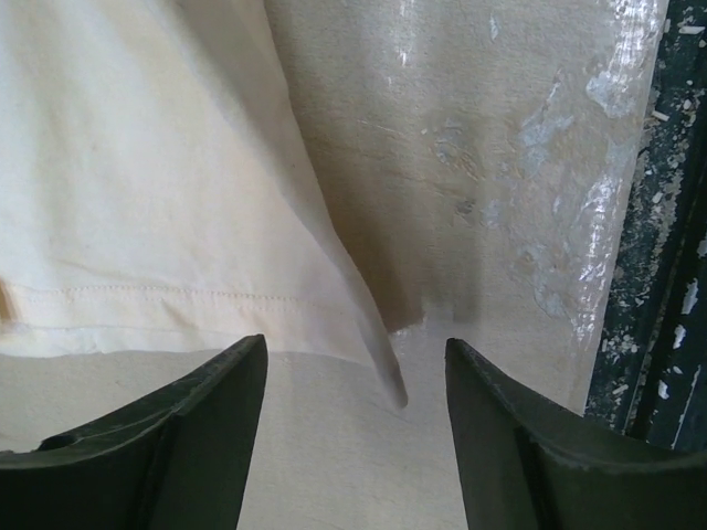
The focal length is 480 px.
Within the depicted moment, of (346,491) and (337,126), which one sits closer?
(337,126)

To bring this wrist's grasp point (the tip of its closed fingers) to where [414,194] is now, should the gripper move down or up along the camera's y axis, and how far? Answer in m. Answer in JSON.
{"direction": "up", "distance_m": 0.047}

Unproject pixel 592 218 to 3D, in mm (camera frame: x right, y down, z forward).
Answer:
(72, -14, 139)

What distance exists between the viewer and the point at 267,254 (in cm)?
16.6

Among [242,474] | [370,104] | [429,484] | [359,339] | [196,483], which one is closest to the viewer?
[196,483]

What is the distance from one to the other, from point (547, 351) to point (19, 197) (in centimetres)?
19.5

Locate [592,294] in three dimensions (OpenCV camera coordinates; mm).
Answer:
(76, 9, 148)

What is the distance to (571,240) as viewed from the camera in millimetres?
143

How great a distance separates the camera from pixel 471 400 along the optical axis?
104 mm

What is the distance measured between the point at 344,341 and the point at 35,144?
4.94 inches

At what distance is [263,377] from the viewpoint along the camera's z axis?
0.14 meters

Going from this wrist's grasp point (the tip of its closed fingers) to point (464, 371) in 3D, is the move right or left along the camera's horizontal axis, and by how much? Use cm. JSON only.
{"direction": "right", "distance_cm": 2.6}

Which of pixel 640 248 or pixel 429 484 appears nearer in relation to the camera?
pixel 640 248

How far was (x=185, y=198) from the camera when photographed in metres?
0.16

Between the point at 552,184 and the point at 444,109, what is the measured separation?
0.04 meters

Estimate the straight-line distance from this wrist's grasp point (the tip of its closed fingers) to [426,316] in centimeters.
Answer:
3.0

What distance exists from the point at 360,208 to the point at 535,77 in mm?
63

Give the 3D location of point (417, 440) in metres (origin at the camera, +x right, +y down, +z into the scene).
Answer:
(0.025, 0.068, 0.185)

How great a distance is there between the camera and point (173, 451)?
80 mm

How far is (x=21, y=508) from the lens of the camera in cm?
4.9

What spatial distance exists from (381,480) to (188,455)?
0.13m

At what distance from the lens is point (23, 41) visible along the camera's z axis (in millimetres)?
153

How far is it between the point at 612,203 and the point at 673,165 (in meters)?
0.02

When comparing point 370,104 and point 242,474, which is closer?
point 242,474

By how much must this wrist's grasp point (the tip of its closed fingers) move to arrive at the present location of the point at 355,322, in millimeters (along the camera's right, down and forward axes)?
(0, -5, 18)

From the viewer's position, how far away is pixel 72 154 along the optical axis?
0.17 m

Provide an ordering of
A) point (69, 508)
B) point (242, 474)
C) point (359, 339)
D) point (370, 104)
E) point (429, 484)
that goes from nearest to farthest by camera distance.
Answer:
1. point (69, 508)
2. point (242, 474)
3. point (370, 104)
4. point (359, 339)
5. point (429, 484)
